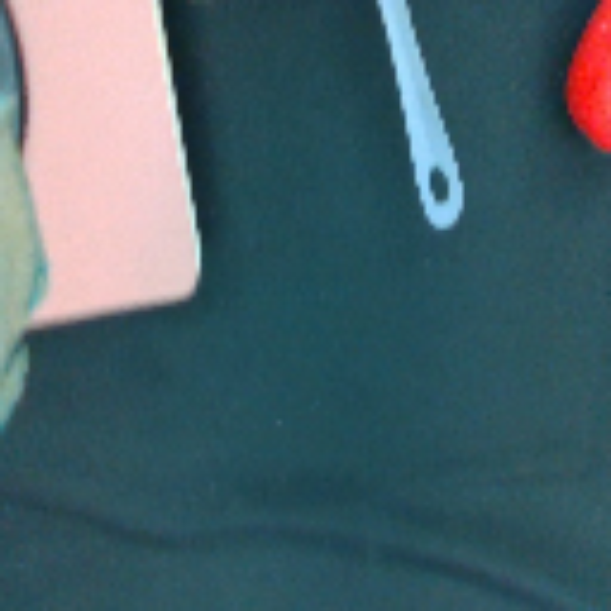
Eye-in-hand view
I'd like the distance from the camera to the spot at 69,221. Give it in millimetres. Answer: 283
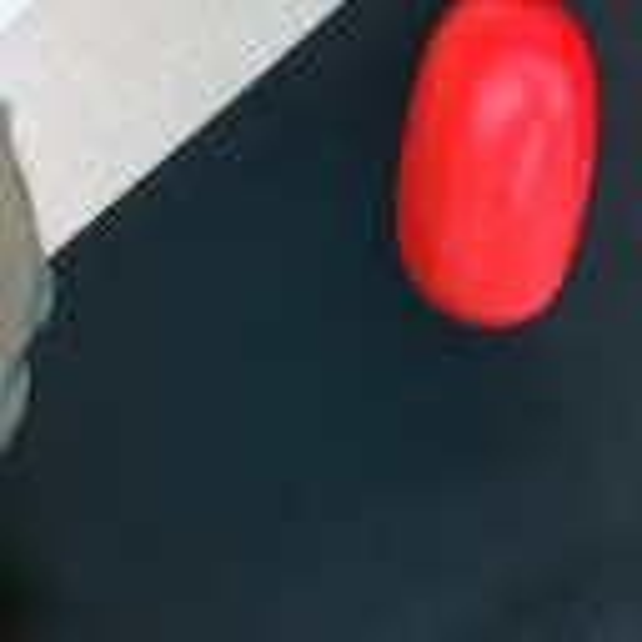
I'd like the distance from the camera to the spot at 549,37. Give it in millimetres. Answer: 153
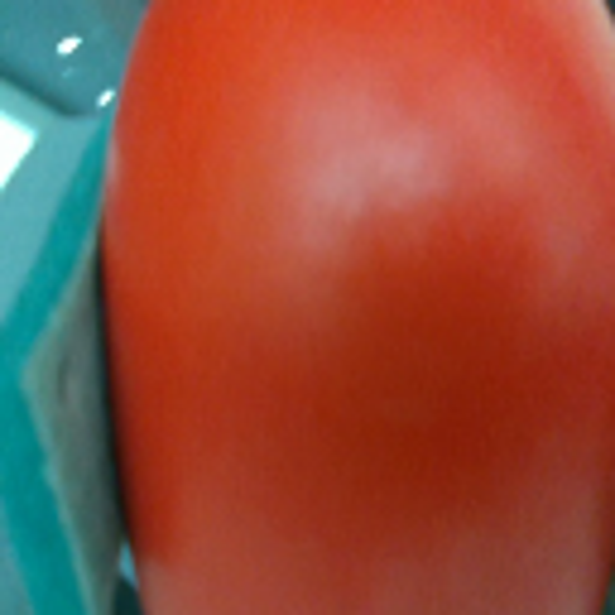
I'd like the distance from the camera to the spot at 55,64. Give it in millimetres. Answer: 176
